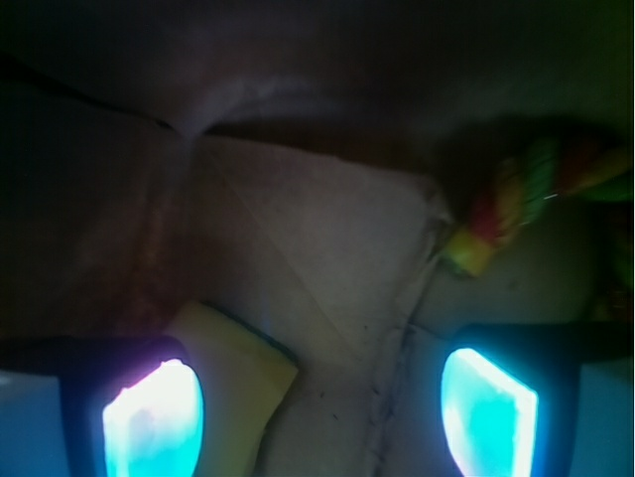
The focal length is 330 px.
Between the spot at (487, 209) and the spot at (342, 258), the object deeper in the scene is the spot at (342, 258).
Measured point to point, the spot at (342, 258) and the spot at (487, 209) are 5.1 centimetres apart.
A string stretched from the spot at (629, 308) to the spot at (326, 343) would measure 10.3 centimetres.
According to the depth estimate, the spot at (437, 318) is 11.7 centimetres from the camera.
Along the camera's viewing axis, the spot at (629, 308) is 9.5 centimetres out.
